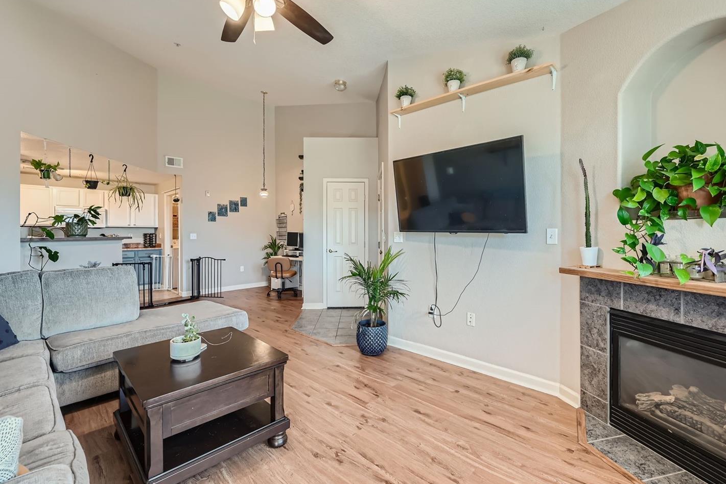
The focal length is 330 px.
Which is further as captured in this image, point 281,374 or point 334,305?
point 334,305

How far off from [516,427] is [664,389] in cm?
83

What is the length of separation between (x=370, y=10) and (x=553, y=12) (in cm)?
138

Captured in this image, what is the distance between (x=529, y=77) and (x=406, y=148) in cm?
118

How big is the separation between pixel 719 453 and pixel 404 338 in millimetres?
2169

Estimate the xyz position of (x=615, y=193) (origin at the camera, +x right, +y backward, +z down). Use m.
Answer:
(1.55, -1.97, -0.30)

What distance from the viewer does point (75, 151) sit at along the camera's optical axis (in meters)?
5.02

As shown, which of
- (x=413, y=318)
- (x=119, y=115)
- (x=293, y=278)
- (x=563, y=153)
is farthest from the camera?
(x=293, y=278)

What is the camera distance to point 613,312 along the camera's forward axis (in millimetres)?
2031

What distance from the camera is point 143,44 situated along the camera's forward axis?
4010mm

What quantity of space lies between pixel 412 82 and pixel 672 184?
7.54 ft

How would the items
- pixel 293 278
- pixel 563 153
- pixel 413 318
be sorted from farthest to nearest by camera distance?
pixel 293 278 → pixel 413 318 → pixel 563 153

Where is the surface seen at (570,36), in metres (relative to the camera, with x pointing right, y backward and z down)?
(1.53, -2.34, -1.51)

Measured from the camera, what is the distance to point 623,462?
172cm

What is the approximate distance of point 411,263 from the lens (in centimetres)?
325

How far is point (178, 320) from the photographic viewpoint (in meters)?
2.65

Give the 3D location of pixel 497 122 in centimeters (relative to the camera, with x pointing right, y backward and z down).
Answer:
(111, -266, -99)

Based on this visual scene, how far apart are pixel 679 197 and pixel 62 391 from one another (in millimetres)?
3799

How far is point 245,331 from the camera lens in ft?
12.7

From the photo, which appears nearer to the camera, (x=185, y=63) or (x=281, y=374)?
(x=281, y=374)

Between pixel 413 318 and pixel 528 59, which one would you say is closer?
pixel 528 59

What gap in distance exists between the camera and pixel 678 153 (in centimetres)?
170

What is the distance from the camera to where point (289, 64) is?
3920 millimetres
